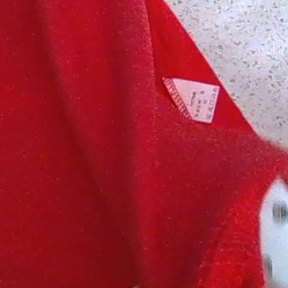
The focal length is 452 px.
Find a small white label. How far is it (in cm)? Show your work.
Pixel: (191, 99)
Edge pixels: (171, 96), (216, 105)
Apparent size = sqrt((216 - 171)**2 + (105 - 96)**2) = 46 px
Actual size ~ 3.2 cm
Depth = focal length * actual size / apparent size = 452 * 3.2 / 46 = 31.4 cm
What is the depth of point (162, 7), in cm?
32.2
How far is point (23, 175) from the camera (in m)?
0.246
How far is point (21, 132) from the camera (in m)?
0.254
